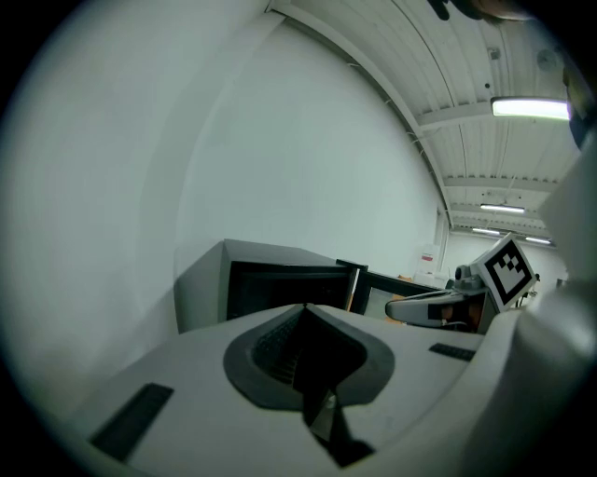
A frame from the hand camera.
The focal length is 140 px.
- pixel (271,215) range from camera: 630 mm
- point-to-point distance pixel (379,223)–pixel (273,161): 969 mm
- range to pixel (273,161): 595 mm
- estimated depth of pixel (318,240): 788 mm
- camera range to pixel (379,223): 1110 mm
